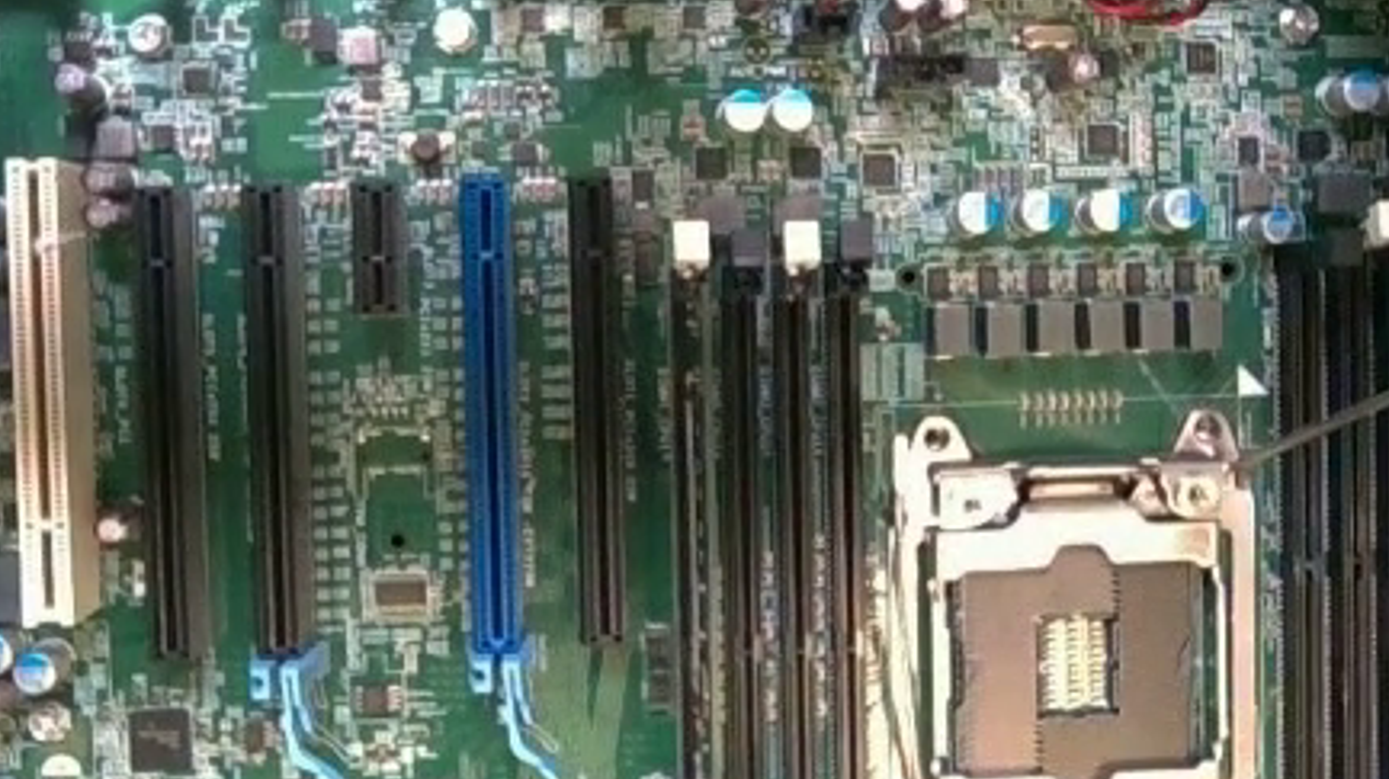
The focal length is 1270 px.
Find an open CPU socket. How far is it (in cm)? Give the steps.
Pixel: (1076, 658)
Edges: (883, 671), (1254, 660)
Apparent size = √((1254 - 883)² + (671 - 660)²) = 371 px
True size ≈ 7.7 cm
Depth = focal length × true size / apparent size = 1270 × 7.7 / 371 = 26.4 cm
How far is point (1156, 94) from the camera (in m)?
0.254
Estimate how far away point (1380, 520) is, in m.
0.256
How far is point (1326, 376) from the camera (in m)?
0.255
